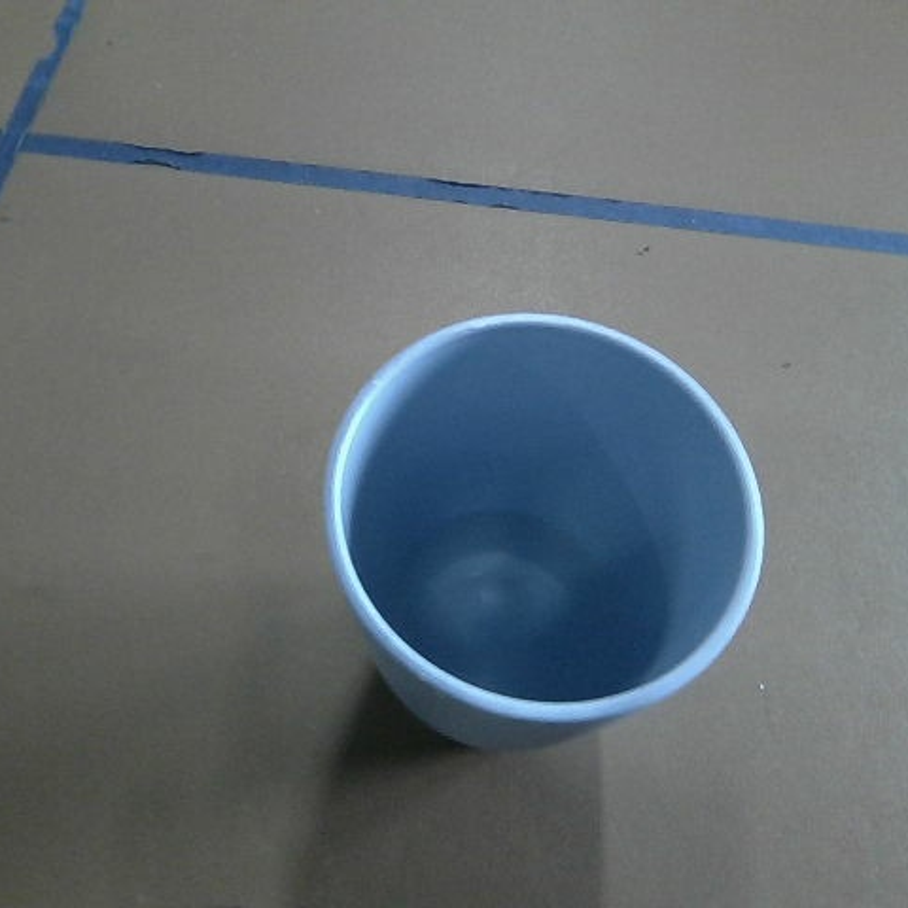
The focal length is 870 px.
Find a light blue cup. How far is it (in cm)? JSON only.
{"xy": [547, 528], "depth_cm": 23.9}
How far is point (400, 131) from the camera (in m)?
0.341
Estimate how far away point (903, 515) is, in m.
0.273
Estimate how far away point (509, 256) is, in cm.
31.4
